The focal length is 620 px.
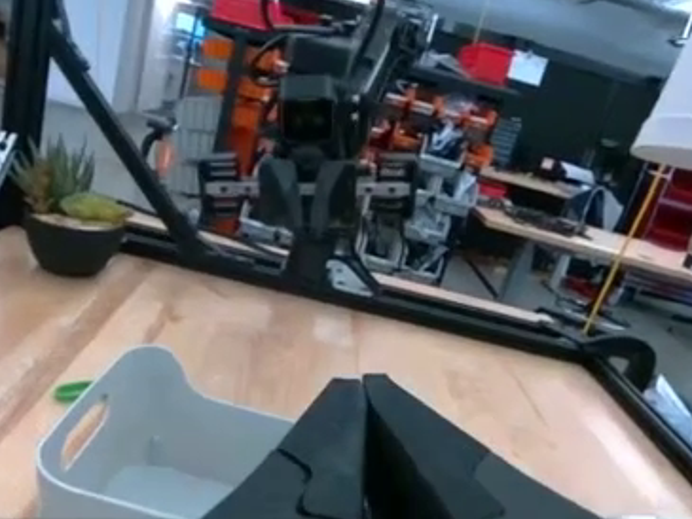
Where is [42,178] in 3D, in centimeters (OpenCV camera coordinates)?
(-30.3, -8.0, 59.4)

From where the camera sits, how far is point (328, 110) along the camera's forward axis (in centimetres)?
54.1

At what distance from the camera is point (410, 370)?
0.614m

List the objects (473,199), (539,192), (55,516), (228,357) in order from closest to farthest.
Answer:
(55,516) < (228,357) < (473,199) < (539,192)

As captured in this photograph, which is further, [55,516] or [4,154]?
[4,154]

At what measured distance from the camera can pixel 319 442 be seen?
75 mm

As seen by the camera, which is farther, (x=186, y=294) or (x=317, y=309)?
(x=317, y=309)

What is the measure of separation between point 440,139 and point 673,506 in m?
1.791

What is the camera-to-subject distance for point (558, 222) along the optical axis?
2.610m

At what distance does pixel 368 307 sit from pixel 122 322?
0.304 m

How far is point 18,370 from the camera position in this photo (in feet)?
1.378

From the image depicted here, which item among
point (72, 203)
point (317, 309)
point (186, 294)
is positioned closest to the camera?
point (72, 203)

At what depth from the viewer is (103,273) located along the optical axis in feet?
2.080

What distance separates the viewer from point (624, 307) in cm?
394.0

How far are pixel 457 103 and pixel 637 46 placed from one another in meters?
3.043

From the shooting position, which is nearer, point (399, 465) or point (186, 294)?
point (399, 465)

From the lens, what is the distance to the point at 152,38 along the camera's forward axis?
4.865 m

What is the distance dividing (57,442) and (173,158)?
2.735 metres

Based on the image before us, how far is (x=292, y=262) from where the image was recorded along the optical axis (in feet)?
2.415

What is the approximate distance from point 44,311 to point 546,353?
572mm

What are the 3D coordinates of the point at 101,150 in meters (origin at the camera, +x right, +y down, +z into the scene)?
(-0.270, -0.120, 0.663)

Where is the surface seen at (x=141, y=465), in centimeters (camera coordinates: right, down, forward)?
(-12.4, 12.4, 35.5)

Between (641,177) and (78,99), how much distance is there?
3976mm
